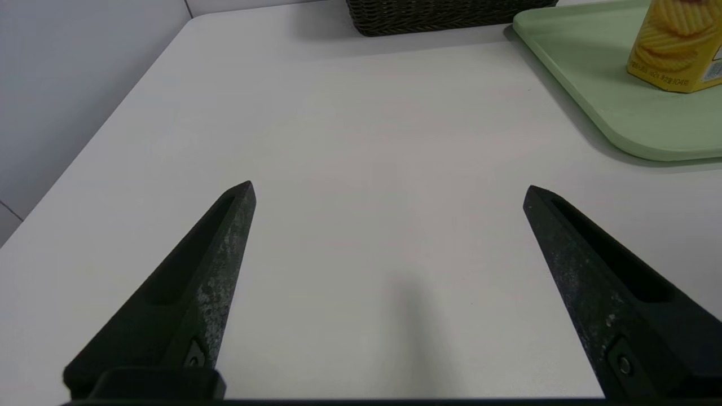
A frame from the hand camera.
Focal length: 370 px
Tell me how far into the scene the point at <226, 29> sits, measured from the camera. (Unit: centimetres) 50.3
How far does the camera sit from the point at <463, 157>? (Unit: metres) 0.266
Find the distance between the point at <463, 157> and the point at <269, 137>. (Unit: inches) 6.2
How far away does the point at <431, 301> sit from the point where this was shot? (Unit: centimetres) 18.7
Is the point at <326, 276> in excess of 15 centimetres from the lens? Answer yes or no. Yes.
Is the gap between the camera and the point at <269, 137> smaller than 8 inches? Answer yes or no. No.
